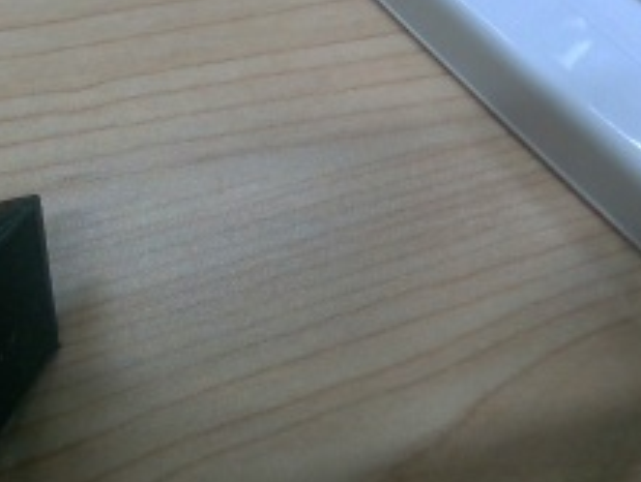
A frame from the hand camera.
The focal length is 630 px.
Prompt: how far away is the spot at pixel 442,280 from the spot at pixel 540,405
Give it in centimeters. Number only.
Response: 2.4

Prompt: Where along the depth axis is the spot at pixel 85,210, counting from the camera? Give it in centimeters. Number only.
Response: 10.8

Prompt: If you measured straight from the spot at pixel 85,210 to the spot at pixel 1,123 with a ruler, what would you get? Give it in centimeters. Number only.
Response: 2.5

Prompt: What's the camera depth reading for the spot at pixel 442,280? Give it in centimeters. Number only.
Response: 10.5

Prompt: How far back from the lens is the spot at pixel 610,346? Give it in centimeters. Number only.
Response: 10.2

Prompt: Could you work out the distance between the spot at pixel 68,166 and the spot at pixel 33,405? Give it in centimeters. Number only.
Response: 4.1

